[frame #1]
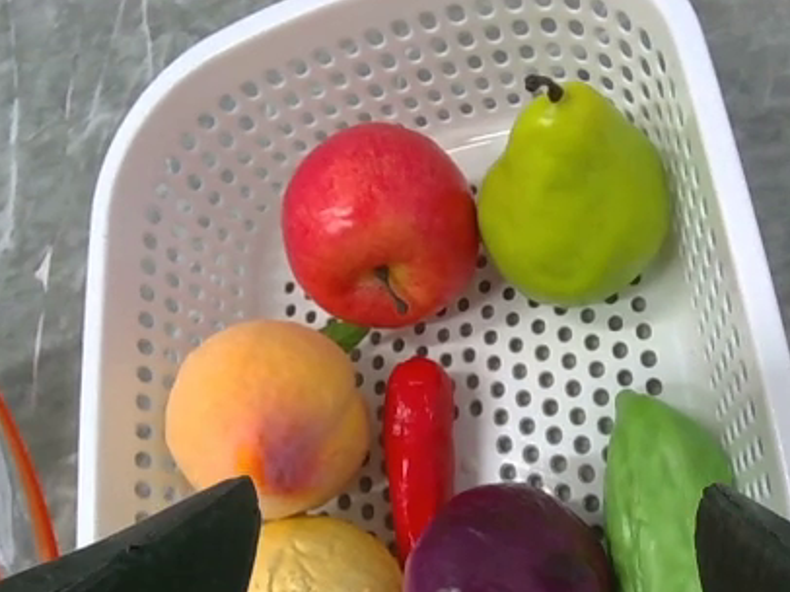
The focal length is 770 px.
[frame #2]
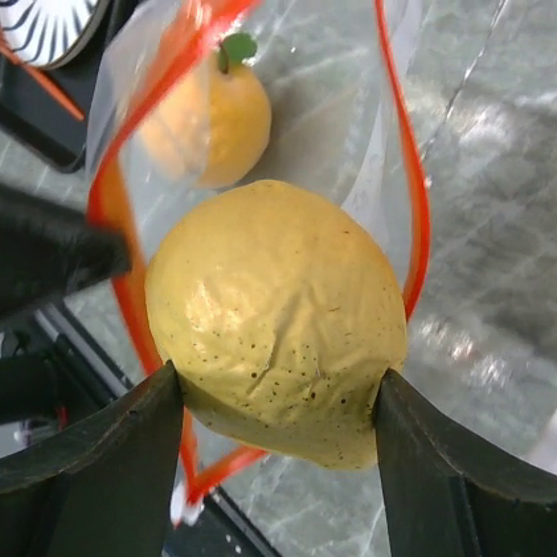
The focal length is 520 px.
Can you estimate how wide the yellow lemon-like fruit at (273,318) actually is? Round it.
~7 cm
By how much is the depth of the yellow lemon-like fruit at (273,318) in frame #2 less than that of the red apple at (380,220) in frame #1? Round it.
15 cm
